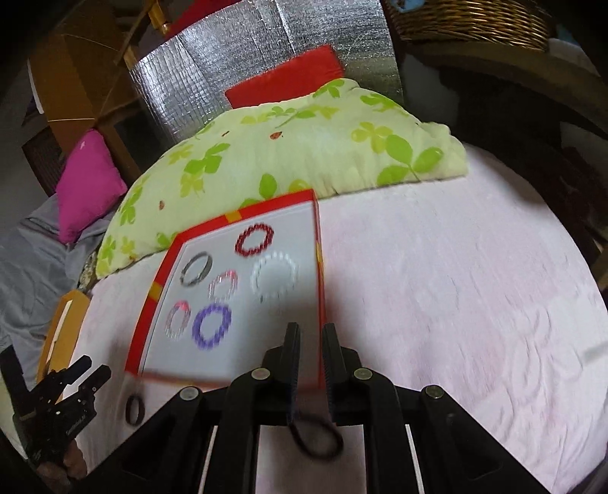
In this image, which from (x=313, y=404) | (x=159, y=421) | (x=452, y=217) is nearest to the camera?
(x=159, y=421)

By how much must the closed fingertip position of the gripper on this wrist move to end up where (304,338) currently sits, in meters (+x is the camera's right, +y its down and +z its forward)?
(-0.005, 0.031, 0.089)

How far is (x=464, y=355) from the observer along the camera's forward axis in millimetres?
163

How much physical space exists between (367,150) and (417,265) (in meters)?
0.18

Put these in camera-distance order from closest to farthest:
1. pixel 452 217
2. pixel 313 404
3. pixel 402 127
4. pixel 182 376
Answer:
pixel 313 404 → pixel 182 376 → pixel 452 217 → pixel 402 127

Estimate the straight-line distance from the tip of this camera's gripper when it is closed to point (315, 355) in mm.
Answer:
86

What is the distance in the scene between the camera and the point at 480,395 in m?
0.14

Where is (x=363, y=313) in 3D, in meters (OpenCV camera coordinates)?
(0.054, 0.044, 0.221)

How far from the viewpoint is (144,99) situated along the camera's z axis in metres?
0.62

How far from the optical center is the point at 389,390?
0.07 metres

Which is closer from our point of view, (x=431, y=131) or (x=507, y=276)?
(x=507, y=276)

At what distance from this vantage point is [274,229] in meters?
0.33

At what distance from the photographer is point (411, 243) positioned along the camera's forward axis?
0.26 metres

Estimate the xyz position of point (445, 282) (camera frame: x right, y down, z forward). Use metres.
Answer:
(0.143, 0.015, 0.214)

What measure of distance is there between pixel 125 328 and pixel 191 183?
0.29 m

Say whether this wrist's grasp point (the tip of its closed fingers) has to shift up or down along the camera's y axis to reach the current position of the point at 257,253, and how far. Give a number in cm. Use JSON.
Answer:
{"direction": "up", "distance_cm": 5.6}

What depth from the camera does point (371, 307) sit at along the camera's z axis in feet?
0.73

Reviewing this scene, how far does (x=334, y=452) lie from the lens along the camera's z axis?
0.472 ft

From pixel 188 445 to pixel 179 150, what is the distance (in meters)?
0.57

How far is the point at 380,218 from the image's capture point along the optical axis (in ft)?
0.97

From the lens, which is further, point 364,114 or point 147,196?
point 147,196

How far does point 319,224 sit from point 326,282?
0.317ft

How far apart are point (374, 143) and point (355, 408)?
1.083 ft

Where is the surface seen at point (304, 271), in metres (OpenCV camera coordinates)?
(-0.004, 0.004, 0.269)

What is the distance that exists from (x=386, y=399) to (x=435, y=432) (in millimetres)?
20

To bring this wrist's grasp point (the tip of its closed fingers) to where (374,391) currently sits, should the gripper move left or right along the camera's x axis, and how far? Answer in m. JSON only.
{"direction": "right", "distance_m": 0.020}

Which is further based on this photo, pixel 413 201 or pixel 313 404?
pixel 413 201
